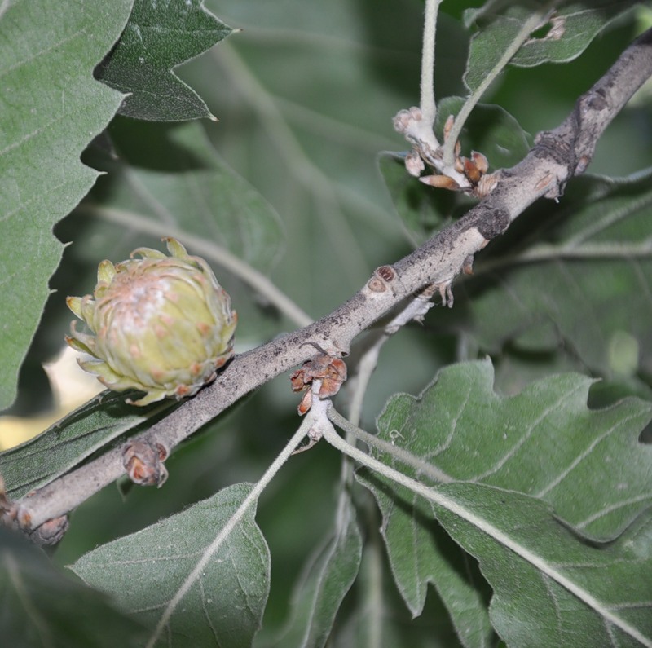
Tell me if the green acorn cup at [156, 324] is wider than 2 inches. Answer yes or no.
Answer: no
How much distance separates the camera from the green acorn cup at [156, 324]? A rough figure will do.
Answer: 5 inches
